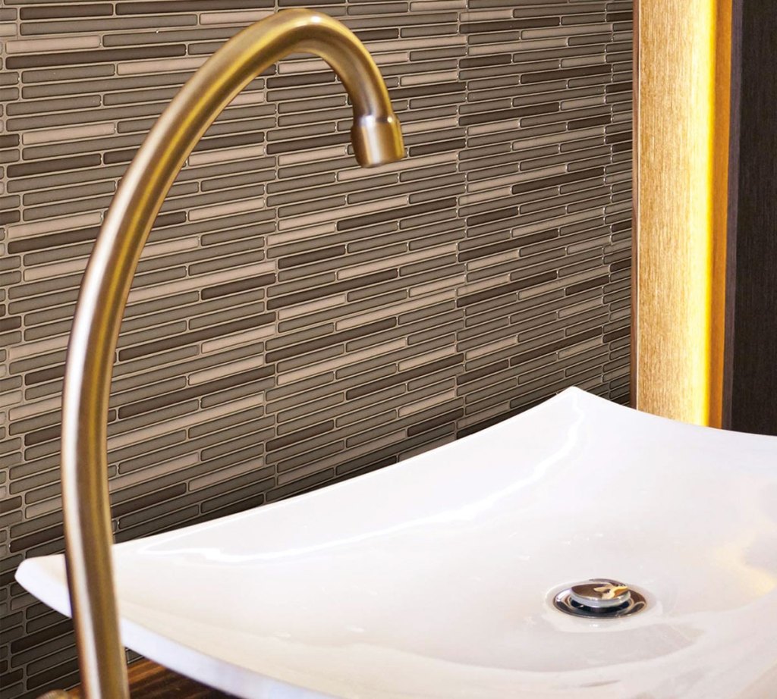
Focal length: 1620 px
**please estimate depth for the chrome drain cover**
Estimated at 3.9 feet.

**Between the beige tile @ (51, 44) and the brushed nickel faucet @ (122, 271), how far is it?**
roughly 1.2 feet

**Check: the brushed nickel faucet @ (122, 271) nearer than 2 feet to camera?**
No.

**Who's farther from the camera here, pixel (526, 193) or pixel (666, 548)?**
Pixel (526, 193).

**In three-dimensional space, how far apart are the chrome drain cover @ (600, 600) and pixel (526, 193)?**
I get 1.7 feet.

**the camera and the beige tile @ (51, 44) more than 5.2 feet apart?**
No.

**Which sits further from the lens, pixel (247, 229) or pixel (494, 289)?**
Pixel (494, 289), it's more distant.

